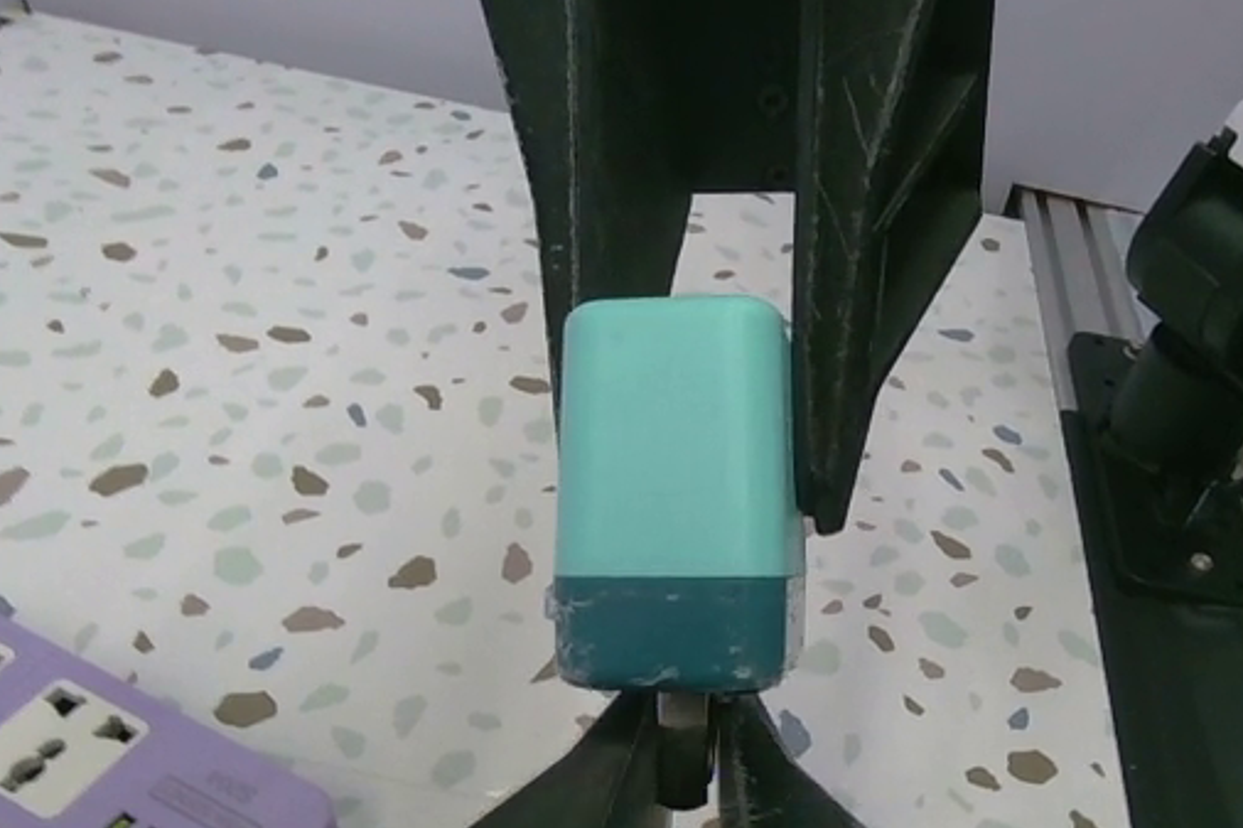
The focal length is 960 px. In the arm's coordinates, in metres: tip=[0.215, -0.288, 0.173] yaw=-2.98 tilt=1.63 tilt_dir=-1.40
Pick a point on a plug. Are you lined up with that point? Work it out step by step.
Plug: at (674, 492)
Where the gripper would land, going straight down: (692, 694)
Error right in the picture ≈ -0.007 m
Error up in the picture ≈ -0.010 m (as if seen from straight overhead; perspective puts the point's pixel above the landing spot)
Picture right, in the arm's axes = (cos(yaw), sin(yaw)) = (cos(-2.98), sin(-2.98)) = (-0.987, -0.161)
Picture up, in the arm's axes = (-sin(yaw), cos(yaw)) = (0.161, -0.987)
Move = error right · picture right + error up · picture up = -0.007 · (-0.987, -0.161) + (-0.010) · (0.161, -0.987) = (0.005, 0.011) m
Goal = tip + move = (0.215, -0.288) + (0.005, 0.011) = (0.220, -0.277) m
Length of the move = √(0.005² + 0.011²) = 0.012 m
Lined up (within 0.02 m)? 0.012 < 0.02, so yes
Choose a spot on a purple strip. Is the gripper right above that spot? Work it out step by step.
Purple strip: at (114, 762)
Where the gripper would land, going straight down: (692, 694)
Error right in the picture ≈ -0.153 m
Error up in the picture ≈ 0.055 m (as if seen from straight overhead; perspective puts the point's pixel below the landing spot)
Picture right, in the arm's axes = (cos(yaw), sin(yaw)) = (cos(-2.98), sin(-2.98)) = (-0.987, -0.161)
Picture up, in the arm's axes = (-sin(yaw), cos(yaw)) = (0.161, -0.987)
Move = error right · picture right + error up · picture up = -0.153 · (-0.987, -0.161) + 0.055 · (0.161, -0.987) = (0.160, -0.030) m
Goal = tip + move = (0.215, -0.288) + (0.160, -0.030) = (0.375, -0.318) m
Length of the move = √(0.160² + (-0.030)²) = 0.163 m
Lined up (within 0.02 m)? 0.163 ≥ 0.02, so no
